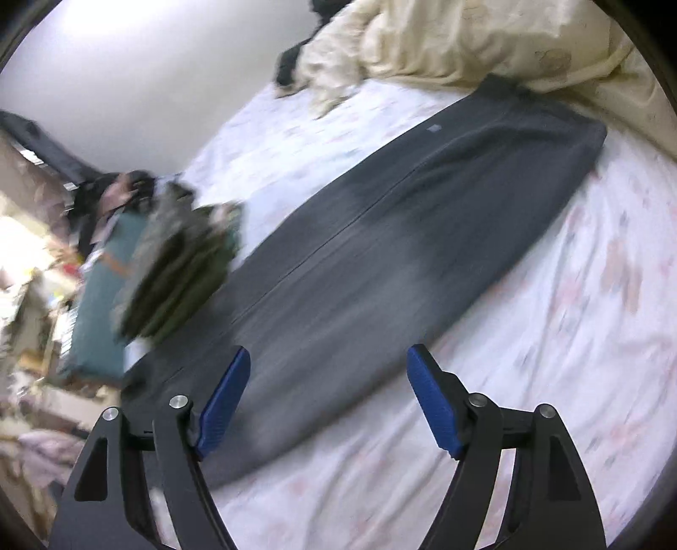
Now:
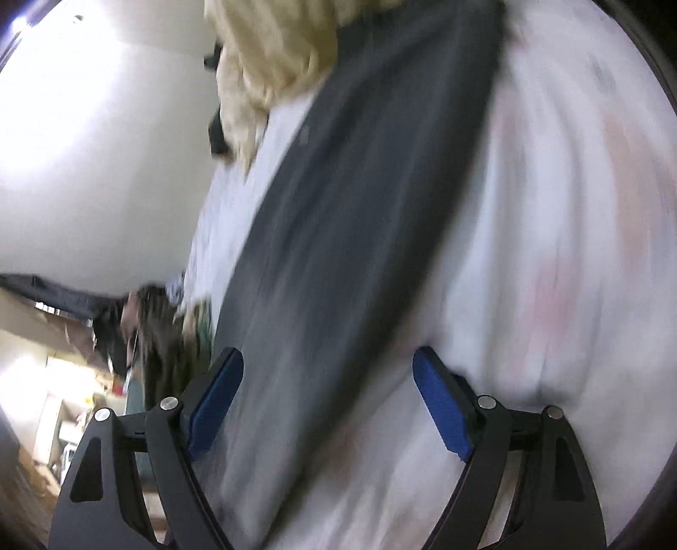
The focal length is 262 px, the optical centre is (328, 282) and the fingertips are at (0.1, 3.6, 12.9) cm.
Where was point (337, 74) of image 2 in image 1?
[474, 101]
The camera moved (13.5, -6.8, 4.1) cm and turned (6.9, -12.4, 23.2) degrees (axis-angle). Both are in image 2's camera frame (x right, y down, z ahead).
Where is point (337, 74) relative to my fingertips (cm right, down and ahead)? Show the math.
Same point in image 1: (474, 101)
Lens distortion: too large to triangulate
Estimated depth ≈ 20.9 cm
Right of the camera ≈ 0.9 cm
Down from the camera ≈ -21.6 cm
Offset = (right, down, depth) - fingertips = (0.9, -21.6, 20.9) - (0.1, 3.6, 12.9) = (0.8, -25.2, 8.0) cm
Between the fingers? no
